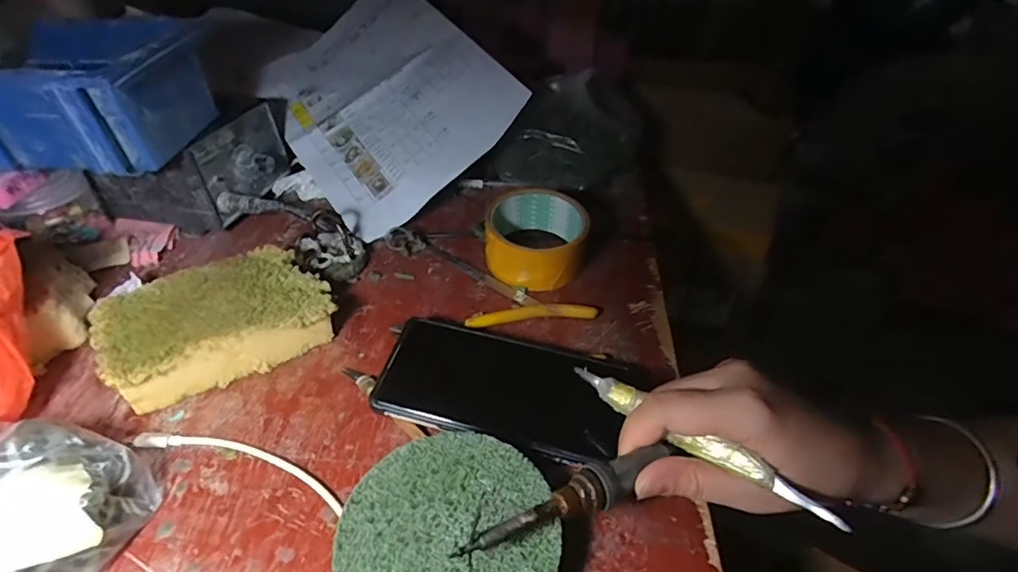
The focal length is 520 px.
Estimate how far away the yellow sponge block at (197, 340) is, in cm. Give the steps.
Edge pixels: (97, 374), (332, 289)
True size ~ 17.8 cm
Apparent size = sqrt((332 - 97)**2 + (374 - 289)**2) = 250 px
Distance from the camera = focal length * true size / apparent size = 520 * 17.8 / 250 = 37.0 cm
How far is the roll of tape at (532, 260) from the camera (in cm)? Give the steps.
Edge pixels: (484, 226), (590, 226)
True size ~ 9.2 cm
Apparent size = 590 - 484 = 106 px
Distance from the camera = focal length * true size / apparent size = 520 * 9.2 / 106 = 45.1 cm
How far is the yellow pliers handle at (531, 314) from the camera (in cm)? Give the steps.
Edge pixels: (466, 319), (599, 309)
True size ~ 10.5 cm
Apparent size = sqrt((599 - 466)**2 + (319 - 309)**2) = 133 px
Distance from the camera = focal length * true size / apparent size = 520 * 10.5 / 133 = 41.1 cm
